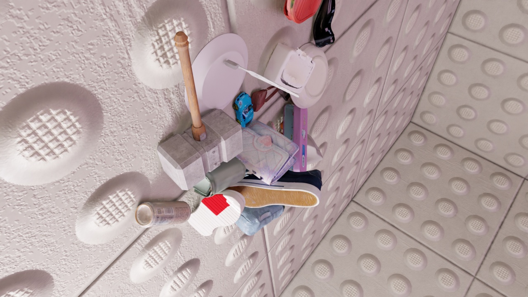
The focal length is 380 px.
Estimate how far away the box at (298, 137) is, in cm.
111.5
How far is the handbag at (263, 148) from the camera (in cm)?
96.2
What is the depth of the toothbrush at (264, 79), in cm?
70.9
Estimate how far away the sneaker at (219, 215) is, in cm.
95.1
